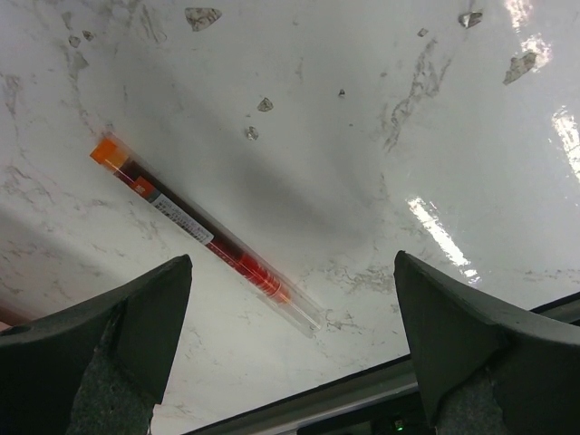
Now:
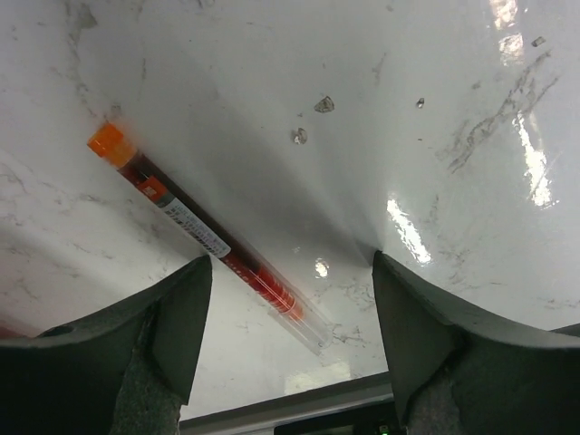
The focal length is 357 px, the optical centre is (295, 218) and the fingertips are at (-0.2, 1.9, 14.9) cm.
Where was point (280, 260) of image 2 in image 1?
[260, 245]
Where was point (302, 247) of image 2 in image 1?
[277, 233]
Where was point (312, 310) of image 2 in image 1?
[301, 296]
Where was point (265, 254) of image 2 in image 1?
[246, 240]
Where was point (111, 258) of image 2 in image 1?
[123, 256]
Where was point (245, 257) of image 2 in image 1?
[227, 244]
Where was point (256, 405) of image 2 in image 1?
[277, 406]
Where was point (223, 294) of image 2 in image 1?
[220, 285]
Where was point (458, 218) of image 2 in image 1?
[407, 194]
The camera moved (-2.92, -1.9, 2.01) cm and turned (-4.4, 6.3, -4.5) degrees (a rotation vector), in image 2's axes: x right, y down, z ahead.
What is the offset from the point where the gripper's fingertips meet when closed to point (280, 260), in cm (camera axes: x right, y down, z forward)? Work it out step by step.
Same point in image 1: (260, 245)
Lens distortion: small
Corrected for the turn = (260, 245) rotated by (4.4, -6.3, 4.5) degrees = (219, 213)
Disparity in x = 219 − 280 = -61 px
Pixels from centre = 219 − 295 = -76 px
Depth = (focal length × move right − pixels from centre × move ahead) / disparity = (357 × (-2.92) − (-76) × 2.01) / (-61) = (-1042.44 − (-152.76)) / (-61) = -889.68 / (-61) = 14.6 cm
Right of the camera = (x − centre x) × depth / focal length = (280 − 295) × 14.6 / 357 = -0.6 cm
Down from the camera = (y − centre y) × depth / focal length = (260 − 218) × 14.6 / 357 = 1.7 cm
From the fingertips = (right, down, depth) − fingertips = (-0.6, 1.7, 14.6) − (-0.2, 1.9, 14.9) = (-0.4, -0.2, -0.3) cm
Between the fingers? yes
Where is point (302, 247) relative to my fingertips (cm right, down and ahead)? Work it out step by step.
Same point in image 1: (277, 233)
Lens distortion: small
Corrected for the turn = (277, 233) rotated by (4.4, -6.3, 4.5) degrees = (237, 203)
Disparity in x = 237 − 302 = -65 px
Pixels from centre = 237 − 295 = -58 px
Depth = (focal length × move right − pixels from centre × move ahead) / disparity = (357 × (-2.92) − (-58) × 2.01) / (-65) = (-1042.44 − (-116.58)) / (-65) = -925.86 / (-65) = 14.2 cm
Right of the camera = (x − centre x) × depth / focal length = (302 − 295) × 14.2 / 357 = 0.3 cm
Down from the camera = (y − centre y) × depth / focal length = (247 − 218) × 14.2 / 357 = 1.2 cm
From the fingertips = (right, down, depth) − fingertips = (0.3, 1.2, 14.2) − (-0.2, 1.9, 14.9) = (0.5, -0.7, -0.7) cm
Between the fingers? maybe
